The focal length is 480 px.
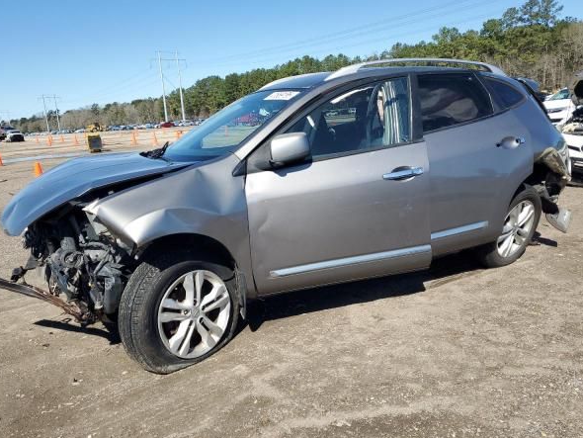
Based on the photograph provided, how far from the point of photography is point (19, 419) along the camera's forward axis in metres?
2.80

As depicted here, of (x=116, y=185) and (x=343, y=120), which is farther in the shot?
(x=343, y=120)

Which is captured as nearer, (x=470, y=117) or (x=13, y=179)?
(x=470, y=117)

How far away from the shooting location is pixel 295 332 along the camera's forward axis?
3.61 meters

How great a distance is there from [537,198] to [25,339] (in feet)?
15.5

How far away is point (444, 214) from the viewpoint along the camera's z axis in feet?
12.5

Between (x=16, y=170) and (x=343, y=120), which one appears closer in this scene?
(x=343, y=120)

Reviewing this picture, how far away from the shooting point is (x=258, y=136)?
330 cm

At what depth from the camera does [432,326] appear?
360cm

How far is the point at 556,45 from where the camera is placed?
254ft

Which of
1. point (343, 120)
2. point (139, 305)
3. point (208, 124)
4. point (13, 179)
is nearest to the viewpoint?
point (139, 305)

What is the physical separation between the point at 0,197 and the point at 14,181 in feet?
9.14

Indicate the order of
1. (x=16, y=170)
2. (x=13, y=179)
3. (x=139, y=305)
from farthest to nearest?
(x=16, y=170)
(x=13, y=179)
(x=139, y=305)

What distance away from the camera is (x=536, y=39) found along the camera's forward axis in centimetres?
7984

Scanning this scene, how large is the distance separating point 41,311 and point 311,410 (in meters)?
2.86

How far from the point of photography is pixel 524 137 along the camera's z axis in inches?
171

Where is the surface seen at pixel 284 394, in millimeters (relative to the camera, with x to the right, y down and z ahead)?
(-44, 1040, 2846)

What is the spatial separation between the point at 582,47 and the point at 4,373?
258 feet

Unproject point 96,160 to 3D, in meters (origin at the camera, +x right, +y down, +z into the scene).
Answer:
(-1.57, -0.47, 3.86)

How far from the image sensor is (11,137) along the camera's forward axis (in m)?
57.2

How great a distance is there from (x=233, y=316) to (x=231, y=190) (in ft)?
2.94

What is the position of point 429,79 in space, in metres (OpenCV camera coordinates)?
(1.14, -1.15, 3.98)

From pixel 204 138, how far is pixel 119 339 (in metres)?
1.73
